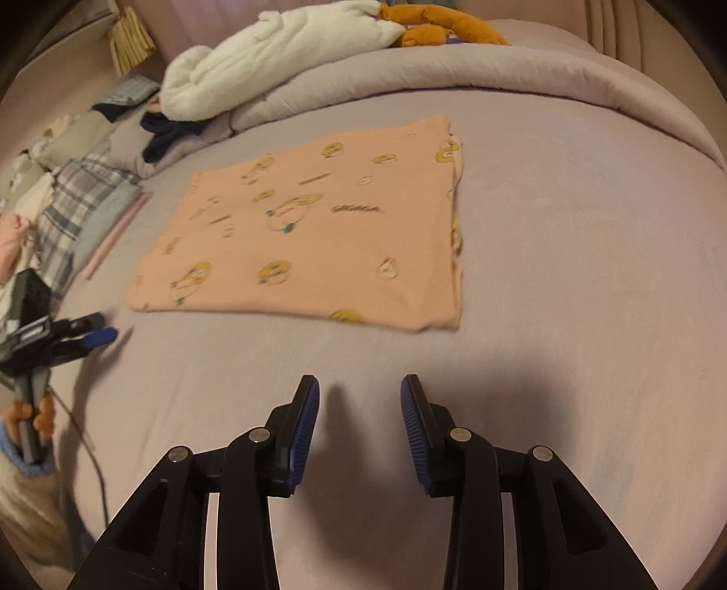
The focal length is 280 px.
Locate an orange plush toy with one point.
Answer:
[445,27]

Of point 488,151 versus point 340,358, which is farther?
point 488,151

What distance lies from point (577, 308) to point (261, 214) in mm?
265

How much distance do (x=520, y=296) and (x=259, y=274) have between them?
0.18 metres

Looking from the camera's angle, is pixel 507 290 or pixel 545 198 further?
pixel 545 198

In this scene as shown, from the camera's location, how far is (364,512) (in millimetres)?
103

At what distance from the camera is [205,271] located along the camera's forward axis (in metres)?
0.23

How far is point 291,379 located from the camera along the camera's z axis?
0.15m

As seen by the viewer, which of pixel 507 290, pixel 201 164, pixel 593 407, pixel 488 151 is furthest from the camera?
pixel 201 164

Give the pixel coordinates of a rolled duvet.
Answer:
[500, 73]

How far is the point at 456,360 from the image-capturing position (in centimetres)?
12.9

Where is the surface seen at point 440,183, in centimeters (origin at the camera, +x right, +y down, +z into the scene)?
(6.1, -10.0, 19.7)

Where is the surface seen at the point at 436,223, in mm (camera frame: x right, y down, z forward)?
(49, -58, 173)

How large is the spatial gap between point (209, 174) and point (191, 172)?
0.490 ft

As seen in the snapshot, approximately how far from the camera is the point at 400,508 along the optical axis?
10.0 cm

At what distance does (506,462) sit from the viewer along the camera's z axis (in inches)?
2.71

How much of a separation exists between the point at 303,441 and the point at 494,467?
2.33 inches

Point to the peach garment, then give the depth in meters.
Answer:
[309,226], 0.213 meters

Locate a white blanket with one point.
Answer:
(272, 59)

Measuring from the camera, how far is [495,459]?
0.06 metres

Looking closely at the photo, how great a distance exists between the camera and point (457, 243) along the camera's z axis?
0.16 metres
